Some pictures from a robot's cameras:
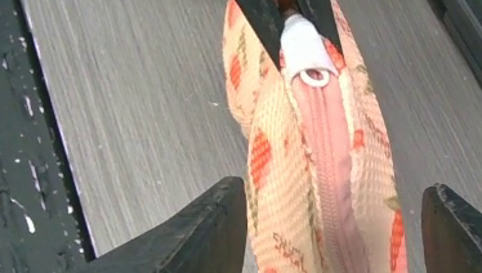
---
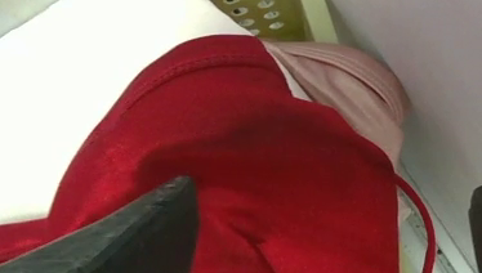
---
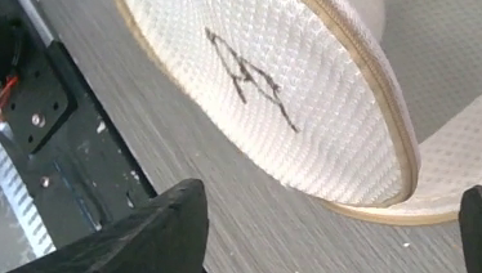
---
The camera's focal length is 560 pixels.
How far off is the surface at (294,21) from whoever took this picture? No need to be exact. Close to 6 in.
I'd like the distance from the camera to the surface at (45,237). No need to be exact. I'd say 20 in.
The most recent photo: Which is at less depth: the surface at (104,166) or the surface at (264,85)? That's the surface at (264,85).
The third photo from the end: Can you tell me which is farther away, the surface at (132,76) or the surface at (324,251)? The surface at (132,76) is the more distant one.
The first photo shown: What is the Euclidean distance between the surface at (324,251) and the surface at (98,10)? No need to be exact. Estimated: 15 in.
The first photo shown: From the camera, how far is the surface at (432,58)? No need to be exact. Roughly 17 in.
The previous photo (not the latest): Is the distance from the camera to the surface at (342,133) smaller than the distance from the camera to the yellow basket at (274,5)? Yes
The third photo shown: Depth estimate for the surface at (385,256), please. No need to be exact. Somewhere near 13 in.
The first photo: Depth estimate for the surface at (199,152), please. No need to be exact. The depth is 17 in.
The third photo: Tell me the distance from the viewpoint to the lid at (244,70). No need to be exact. It's about 9 in away.
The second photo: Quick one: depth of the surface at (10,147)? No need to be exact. Approximately 10 in.
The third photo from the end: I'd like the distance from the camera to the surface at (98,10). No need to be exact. That's 19 in.
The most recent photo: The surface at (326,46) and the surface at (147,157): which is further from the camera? The surface at (147,157), it's more distant.
